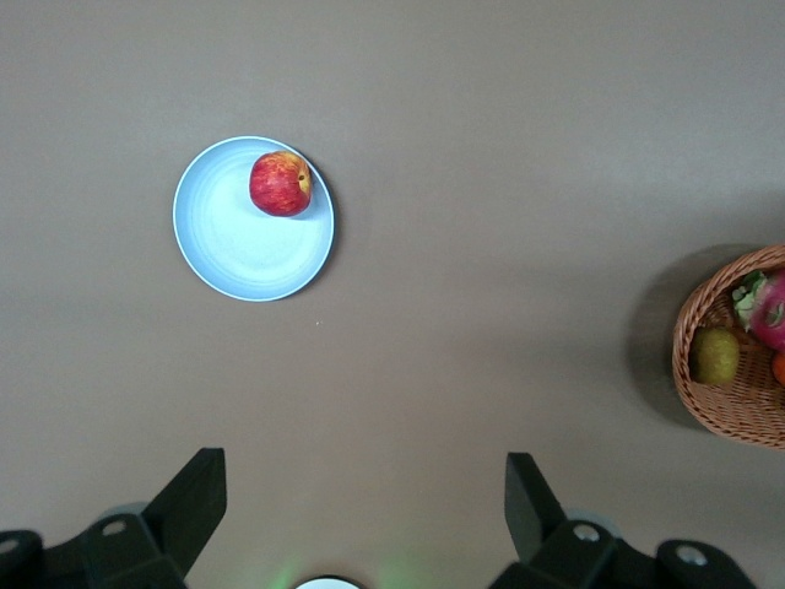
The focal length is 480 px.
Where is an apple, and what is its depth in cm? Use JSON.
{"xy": [279, 172], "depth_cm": 51.6}
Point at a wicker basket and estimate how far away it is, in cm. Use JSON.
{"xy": [742, 410], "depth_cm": 60.1}
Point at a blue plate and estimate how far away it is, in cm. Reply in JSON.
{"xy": [258, 257], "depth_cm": 60.6}
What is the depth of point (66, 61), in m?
0.574
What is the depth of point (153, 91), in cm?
57.7
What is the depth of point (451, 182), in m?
0.585
